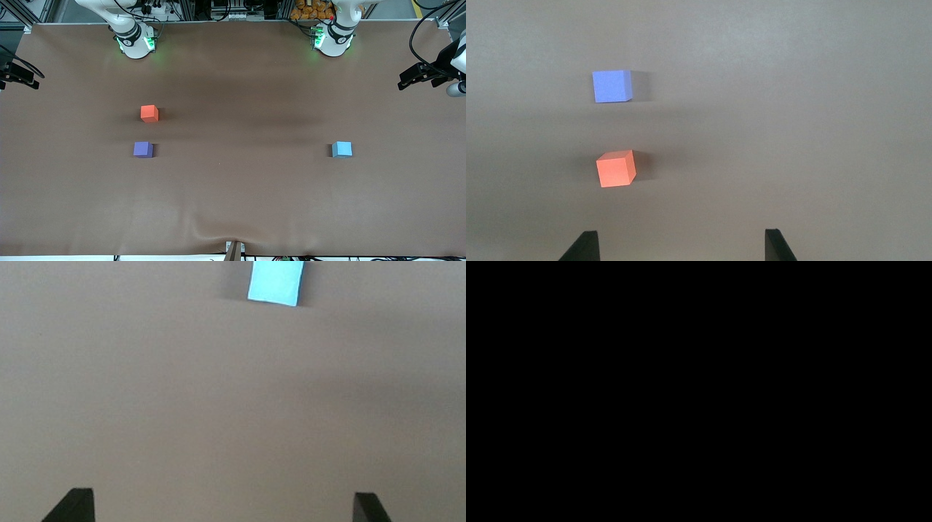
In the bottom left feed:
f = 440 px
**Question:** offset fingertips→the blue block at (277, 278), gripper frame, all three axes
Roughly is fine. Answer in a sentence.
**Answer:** For the tool tip to get to the blue block at (277, 278), move it 41 mm right, 119 mm up and 388 mm forward.

